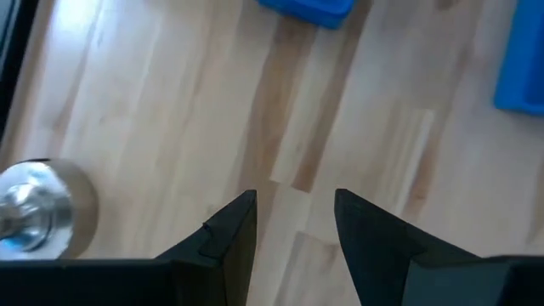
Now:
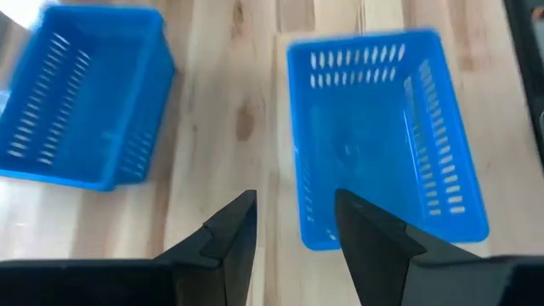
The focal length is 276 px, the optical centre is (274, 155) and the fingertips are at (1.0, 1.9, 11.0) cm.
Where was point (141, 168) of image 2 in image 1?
[340, 13]
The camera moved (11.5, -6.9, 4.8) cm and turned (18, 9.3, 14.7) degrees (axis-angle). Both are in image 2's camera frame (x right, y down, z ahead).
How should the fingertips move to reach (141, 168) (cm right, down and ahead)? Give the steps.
Match in image 1: (340, 13)
Lens distortion: small
With the camera's turn undone = (340, 13) rotated by (-18, -9.3, -14.7) degrees = (267, 106)
Disparity in x = 267 - 141 = 126 px
Pixels from centre = 267 - 274 = -7 px
Depth = (focal length * move right - pixels from centre * move ahead) / disparity = (276 * 11.5 - (-7) * 4.8) / 126 = (3174 - (-33.6)) / 126 = 3207.6 / 126 = 25.5 cm
Right of the camera = (x - centre x) * depth / focal length = (141 - 274) * 25.5 / 276 = -12.3 cm
Down from the camera = (y - centre y) * depth / focal length = (168 - 155) * 25.5 / 276 = 1.2 cm
Offset = (right, down, depth) - fingertips = (-12.3, 1.2, 25.5) - (1.0, 1.9, 11.0) = (-13.3, -0.7, 14.5) cm
Would closing now pinch that exact spot? no
